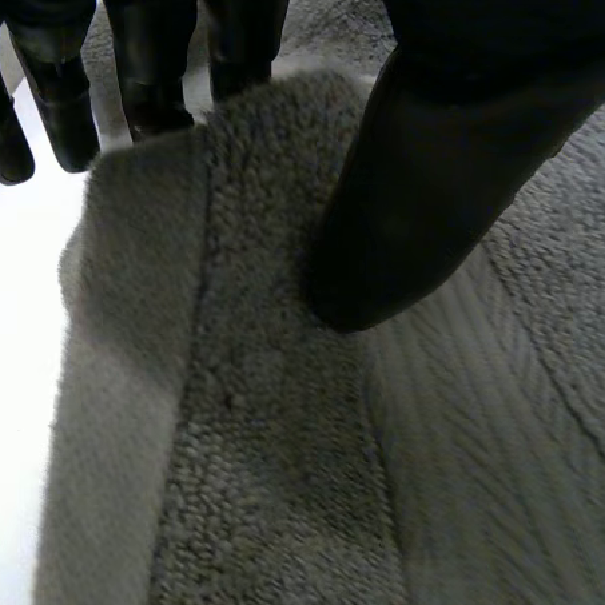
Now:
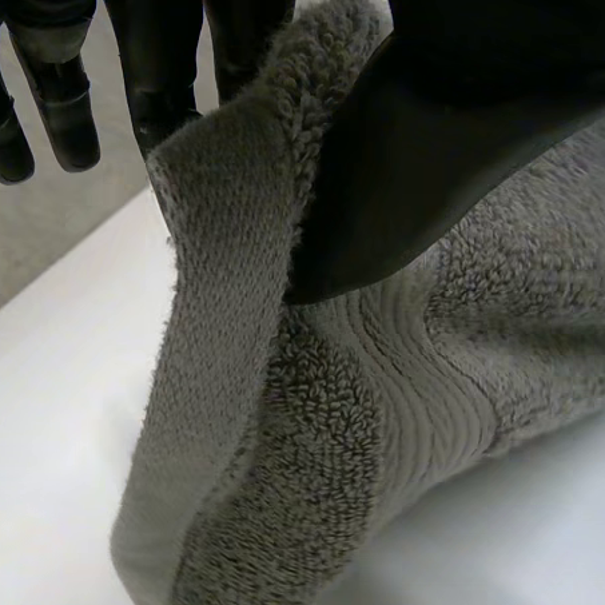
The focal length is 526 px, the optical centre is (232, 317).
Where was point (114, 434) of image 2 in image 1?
out of view
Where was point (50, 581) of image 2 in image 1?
out of view
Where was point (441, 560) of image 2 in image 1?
out of view
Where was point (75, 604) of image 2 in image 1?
out of view
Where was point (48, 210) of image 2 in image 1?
out of view
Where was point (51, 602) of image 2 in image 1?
out of view
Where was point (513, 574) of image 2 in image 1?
out of view
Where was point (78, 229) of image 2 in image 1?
out of view
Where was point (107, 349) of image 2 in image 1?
out of view
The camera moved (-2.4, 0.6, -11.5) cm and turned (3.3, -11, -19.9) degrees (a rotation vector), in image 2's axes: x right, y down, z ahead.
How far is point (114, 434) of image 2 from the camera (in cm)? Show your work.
In image 1: out of view, so can't triangulate
Depth: about 36.6 cm
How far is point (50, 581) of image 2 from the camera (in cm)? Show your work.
In image 1: out of view, so can't triangulate
Depth: about 29.9 cm
